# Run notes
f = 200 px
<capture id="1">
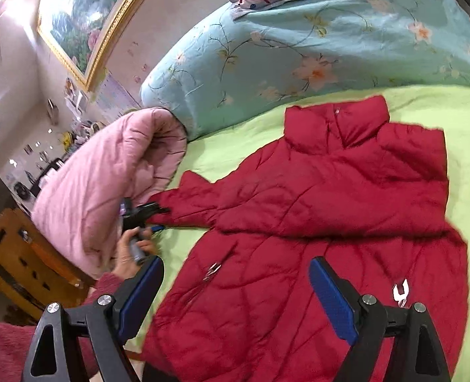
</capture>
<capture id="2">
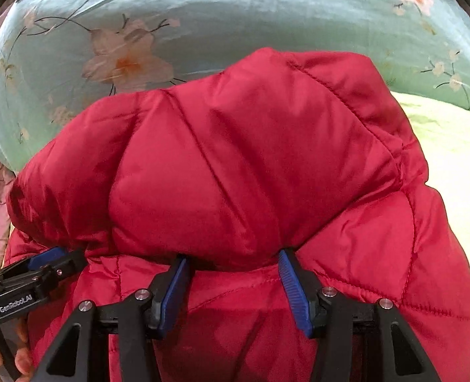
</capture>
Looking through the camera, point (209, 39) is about 14.7 centimeters away.
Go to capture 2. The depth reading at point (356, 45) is 13.0 centimeters.
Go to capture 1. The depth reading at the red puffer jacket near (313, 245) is 28.2 centimeters.
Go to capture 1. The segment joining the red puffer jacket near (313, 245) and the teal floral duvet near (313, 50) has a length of 42.8 centimeters.
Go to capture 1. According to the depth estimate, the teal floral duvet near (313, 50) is 37.1 centimeters from the camera.
